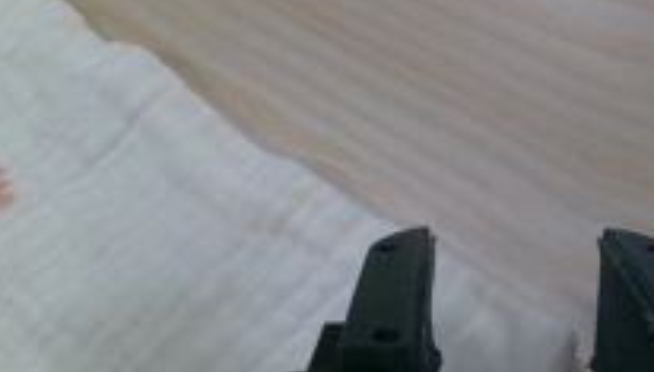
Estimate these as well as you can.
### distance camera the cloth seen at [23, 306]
0.158 meters from the camera.

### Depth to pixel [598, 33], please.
Somewhere near 0.146 meters.

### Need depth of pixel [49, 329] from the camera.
Maybe 0.152 meters.

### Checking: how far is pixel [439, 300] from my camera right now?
Maybe 0.124 meters.

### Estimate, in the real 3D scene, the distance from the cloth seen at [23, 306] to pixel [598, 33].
Somewhere around 0.137 meters.

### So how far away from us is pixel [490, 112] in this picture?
It's about 0.145 meters away.

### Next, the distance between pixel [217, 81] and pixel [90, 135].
About 0.034 meters, straight-line.

